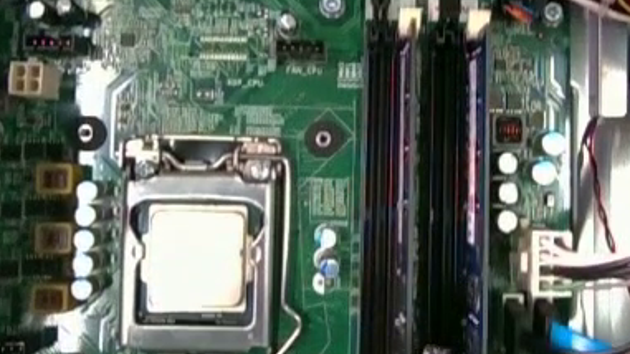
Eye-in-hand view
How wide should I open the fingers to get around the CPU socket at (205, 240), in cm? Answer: 5.0 cm
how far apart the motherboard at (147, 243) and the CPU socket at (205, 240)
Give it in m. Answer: 0.018 m
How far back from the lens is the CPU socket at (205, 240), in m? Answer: 0.202 m
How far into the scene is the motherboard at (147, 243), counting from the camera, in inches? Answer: 8.0 in
